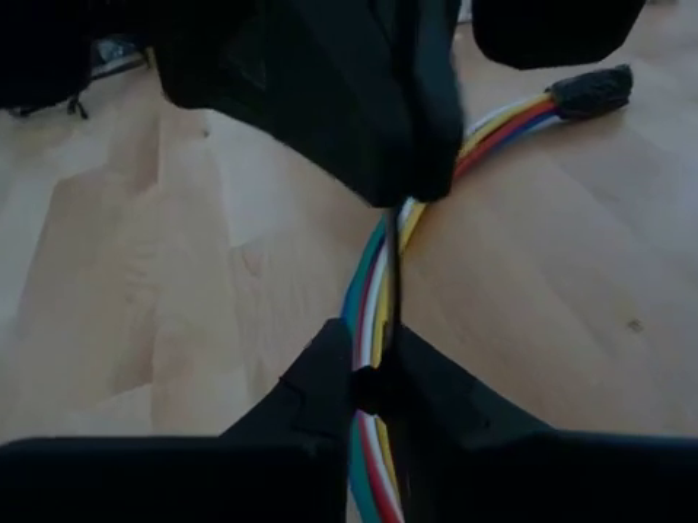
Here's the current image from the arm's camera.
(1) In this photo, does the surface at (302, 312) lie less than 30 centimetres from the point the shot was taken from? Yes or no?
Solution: Yes.
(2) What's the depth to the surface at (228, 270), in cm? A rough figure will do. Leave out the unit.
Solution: 25
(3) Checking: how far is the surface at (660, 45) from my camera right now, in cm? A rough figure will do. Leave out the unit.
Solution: 30
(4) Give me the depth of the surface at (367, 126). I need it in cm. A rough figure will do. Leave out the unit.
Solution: 8
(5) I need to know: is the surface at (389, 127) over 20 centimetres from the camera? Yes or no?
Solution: No.
